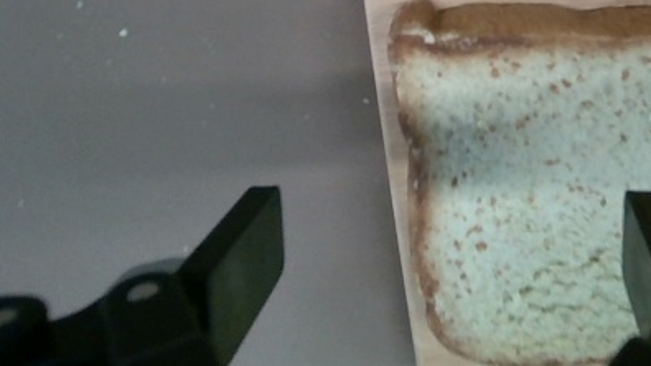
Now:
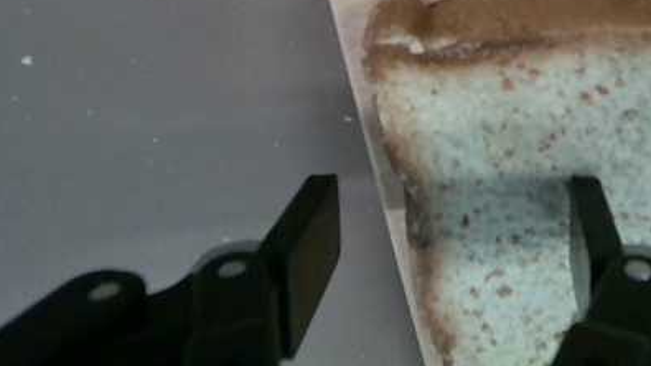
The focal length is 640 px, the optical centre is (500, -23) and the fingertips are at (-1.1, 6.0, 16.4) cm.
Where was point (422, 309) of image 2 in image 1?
[414, 256]
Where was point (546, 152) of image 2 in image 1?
[521, 130]
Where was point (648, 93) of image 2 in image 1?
[601, 88]
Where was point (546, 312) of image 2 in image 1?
[513, 268]
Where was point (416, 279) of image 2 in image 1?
[412, 229]
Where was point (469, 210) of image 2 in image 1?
[458, 173]
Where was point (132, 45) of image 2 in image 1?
[205, 27]
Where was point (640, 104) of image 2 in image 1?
[595, 97]
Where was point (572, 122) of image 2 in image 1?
[542, 107]
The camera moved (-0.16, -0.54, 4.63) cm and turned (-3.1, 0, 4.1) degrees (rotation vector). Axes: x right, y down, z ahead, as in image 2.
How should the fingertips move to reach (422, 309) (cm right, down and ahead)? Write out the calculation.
In image 1: (414, 256)
Lens distortion: small
With the camera's turn undone = (414, 256) rotated by (3.1, 0, -4.1) degrees = (434, 221)
Disparity in y = 221 - 309 = -88 px
Pixels from centre = 221 - (-23) = 244 px
Depth = (focal length * move down - pixels from centre * move ahead) / disparity = (640 * (-0.54) - 244 * 4.63) / (-88) = (-345.6 - 1129.72) / (-88) = -1475.32 / (-88) = 16.8 cm
Right of the camera = (x - centre x) * depth / focal length = (422 - 500) * 16.8 / 640 = -2.0 cm
Down from the camera = (y - centre y) * depth / focal length = (309 - (-23)) * 16.8 / 640 = 8.7 cm
Offset = (right, down, depth) - fingertips = (-2.0, 8.7, 16.8) - (-1.1, 6.0, 16.4) = (-0.9, 2.7, 0.4) cm
Between the fingers? no
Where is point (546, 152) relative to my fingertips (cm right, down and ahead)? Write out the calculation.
In image 1: (521, 130)
Lens distortion: small
With the camera's turn undone = (521, 130) rotated by (3.1, 0, -4.1) degrees = (530, 92)
Disparity in y = 92 - 152 = -60 px
Pixels from centre = 92 - (-23) = 115 px
Depth = (focal length * move down - pixels from centre * move ahead) / disparity = (640 * (-0.54) - 115 * 4.63) / (-60) = (-345.6 - 532.45) / (-60) = -878.05 / (-60) = 14.6 cm
Right of the camera = (x - centre x) * depth / focal length = (546 - 500) * 14.6 / 640 = 1.0 cm
Down from the camera = (y - centre y) * depth / focal length = (152 - (-23)) * 14.6 / 640 = 4.0 cm
Offset = (right, down, depth) - fingertips = (1.0, 4.0, 14.6) - (-1.1, 6.0, 16.4) = (2.1, -2.0, -1.8) cm
Between the fingers? no
